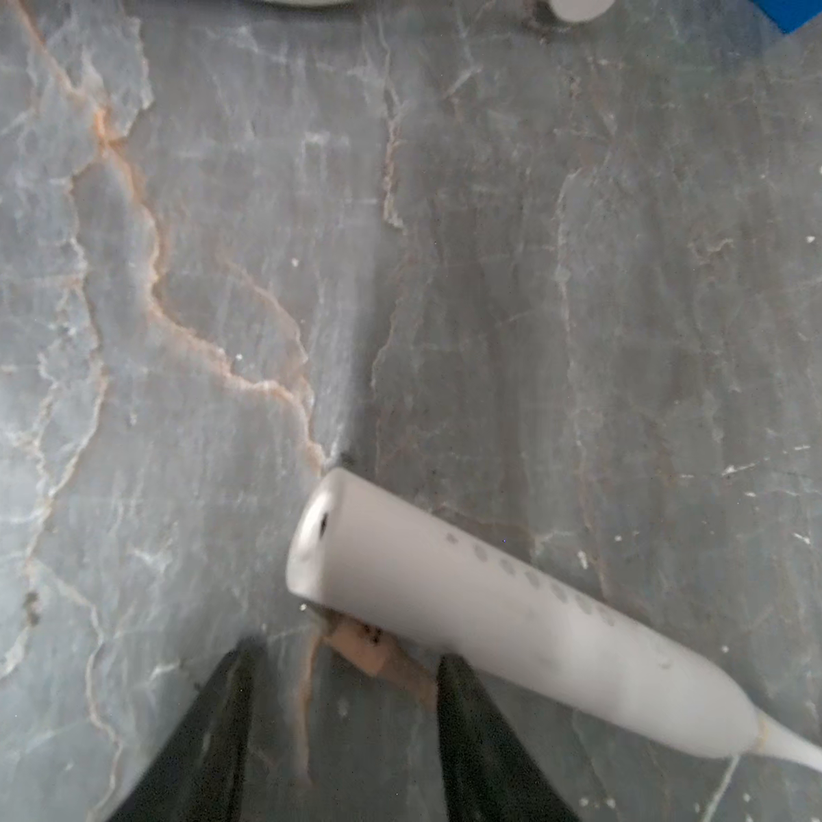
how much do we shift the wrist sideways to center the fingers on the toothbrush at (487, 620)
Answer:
Right by 2.5 cm.
